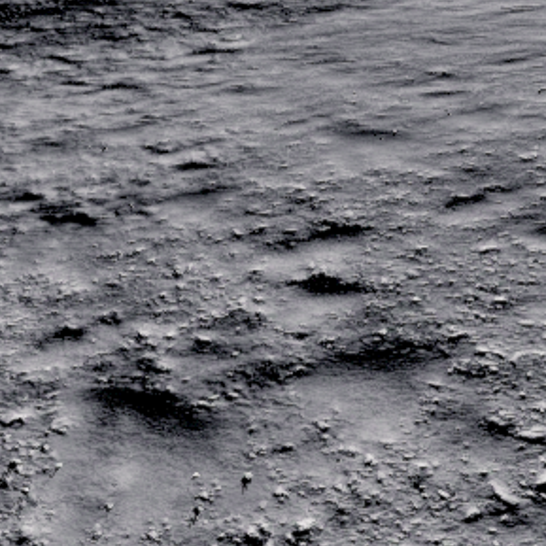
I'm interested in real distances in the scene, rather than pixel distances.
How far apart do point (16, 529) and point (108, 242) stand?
3.95m

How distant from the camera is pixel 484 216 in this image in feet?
19.7

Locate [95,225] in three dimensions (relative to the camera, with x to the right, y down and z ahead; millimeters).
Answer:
(-2121, -515, 7331)

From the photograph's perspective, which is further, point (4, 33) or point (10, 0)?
point (10, 0)

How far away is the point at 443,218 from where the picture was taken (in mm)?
6097

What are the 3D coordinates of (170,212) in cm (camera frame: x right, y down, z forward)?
(-121, -66, 733)

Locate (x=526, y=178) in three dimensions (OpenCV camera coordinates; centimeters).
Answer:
(265, -93, 663)

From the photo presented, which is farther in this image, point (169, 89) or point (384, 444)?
point (169, 89)

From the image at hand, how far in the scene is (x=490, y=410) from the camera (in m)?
3.64

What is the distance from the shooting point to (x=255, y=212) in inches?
273

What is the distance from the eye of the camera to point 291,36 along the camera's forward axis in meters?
16.7

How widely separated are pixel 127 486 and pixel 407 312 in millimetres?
2482

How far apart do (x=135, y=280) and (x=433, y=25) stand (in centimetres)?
1182

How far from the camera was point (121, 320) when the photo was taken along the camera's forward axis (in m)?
5.28

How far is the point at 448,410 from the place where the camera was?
12.1 feet

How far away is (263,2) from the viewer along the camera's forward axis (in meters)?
21.8

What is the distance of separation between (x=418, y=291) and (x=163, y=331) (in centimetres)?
212

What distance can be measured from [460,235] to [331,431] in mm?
2788

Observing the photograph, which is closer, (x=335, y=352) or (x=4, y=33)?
(x=335, y=352)

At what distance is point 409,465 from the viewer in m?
3.34

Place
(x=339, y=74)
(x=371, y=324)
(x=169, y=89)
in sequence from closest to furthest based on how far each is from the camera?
(x=371, y=324)
(x=339, y=74)
(x=169, y=89)

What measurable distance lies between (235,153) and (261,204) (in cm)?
206

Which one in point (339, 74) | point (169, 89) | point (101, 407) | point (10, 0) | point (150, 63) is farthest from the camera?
point (10, 0)
